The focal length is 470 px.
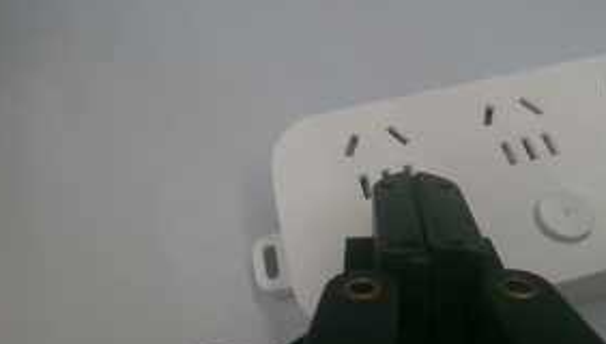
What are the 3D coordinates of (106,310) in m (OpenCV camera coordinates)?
(-0.060, 0.043, 0.152)

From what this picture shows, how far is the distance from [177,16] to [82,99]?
0.184 ft

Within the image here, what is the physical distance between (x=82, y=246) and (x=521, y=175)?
14.1 centimetres

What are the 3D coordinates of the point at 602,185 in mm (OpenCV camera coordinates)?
(82, 4, 118)

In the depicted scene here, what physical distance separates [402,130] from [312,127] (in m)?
0.027

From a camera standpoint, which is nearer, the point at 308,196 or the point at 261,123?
the point at 308,196

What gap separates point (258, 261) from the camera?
14.5 centimetres

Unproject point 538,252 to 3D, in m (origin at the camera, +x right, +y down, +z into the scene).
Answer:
(0.060, 0.020, 0.111)

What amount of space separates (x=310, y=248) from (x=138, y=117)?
105 millimetres

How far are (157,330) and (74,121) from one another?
9.4 centimetres

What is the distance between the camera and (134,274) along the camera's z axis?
0.157 m

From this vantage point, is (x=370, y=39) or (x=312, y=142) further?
(x=370, y=39)

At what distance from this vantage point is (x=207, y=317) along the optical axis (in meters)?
0.147

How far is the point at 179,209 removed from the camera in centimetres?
16.8

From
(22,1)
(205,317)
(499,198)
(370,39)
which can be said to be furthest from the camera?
(22,1)

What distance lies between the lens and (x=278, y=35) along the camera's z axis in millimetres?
207

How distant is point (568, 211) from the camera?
115mm

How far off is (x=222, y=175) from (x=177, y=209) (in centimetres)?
1.9

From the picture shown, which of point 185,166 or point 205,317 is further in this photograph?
point 185,166

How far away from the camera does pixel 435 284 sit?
0.071m

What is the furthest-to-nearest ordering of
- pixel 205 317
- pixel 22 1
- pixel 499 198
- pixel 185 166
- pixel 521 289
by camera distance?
pixel 22 1 → pixel 185 166 → pixel 205 317 → pixel 499 198 → pixel 521 289

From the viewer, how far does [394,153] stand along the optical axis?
0.433 feet

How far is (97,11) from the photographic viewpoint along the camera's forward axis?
228 mm
